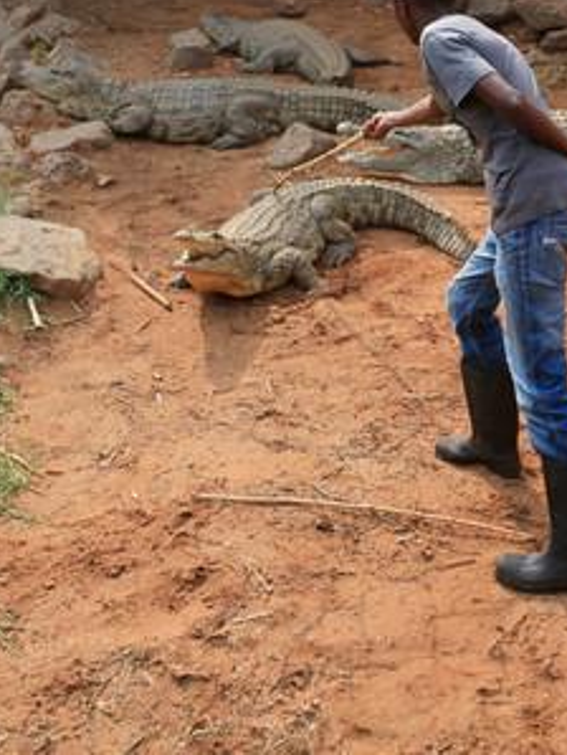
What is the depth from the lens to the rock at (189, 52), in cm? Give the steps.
Edges: (167, 53), (216, 53)
Real size parallel to the image plane ≈ 28.2 cm
Size in the image = 216 - 167 = 49 px
Focal length ≈ 1550 px
Depth = focal length × real size / size in the image = 1550 × 28.2 / 49 = 892.0 cm
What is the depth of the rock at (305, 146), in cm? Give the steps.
Edges: (266, 167), (334, 133)
Real size parallel to the image plane ≈ 34.9 cm
Size in the image = √((334 - 266)² + (167 - 133)²) = 76 px
Depth = focal length × real size / size in the image = 1550 × 34.9 / 76 = 711.8 cm
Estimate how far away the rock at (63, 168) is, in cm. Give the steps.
Edges: (32, 172), (94, 166)
Real size parallel to the image plane ≈ 28.1 cm
Size in the image = √((94 - 32)² + (172 - 166)²) = 62 px
Depth = focal length × real size / size in the image = 1550 × 28.1 / 62 = 702.5 cm
